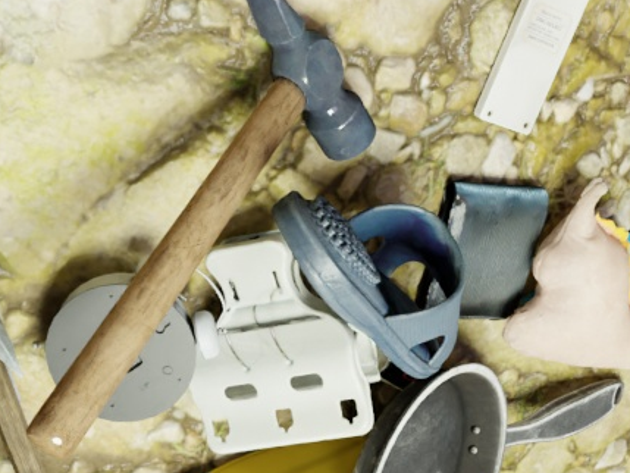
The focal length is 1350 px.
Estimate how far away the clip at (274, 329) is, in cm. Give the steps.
Opposite edges: (275, 231), (275, 447)
Actual size across the view ≈ 14.9 cm
Size in the image = 447 - 231 = 216 px
Depth = focal length · actual size / size in the image = 1350 · 14.9 / 216 = 93.1 cm
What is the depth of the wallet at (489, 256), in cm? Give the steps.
Opposite edges: (492, 182), (492, 319)
Actual size across the view ≈ 10.5 cm
Size in the image = 319 - 182 = 137 px
Depth = focal length · actual size / size in the image = 1350 · 10.5 / 137 = 103.5 cm
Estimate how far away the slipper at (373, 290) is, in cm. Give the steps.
Opposite edges: (278, 200), (450, 355)
Actual size across the view ≈ 15.3 cm
Size in the image = √((450 - 278)² + (355 - 200)²) = 232 px
Depth = focal length · actual size / size in the image = 1350 · 15.3 / 232 = 89.0 cm
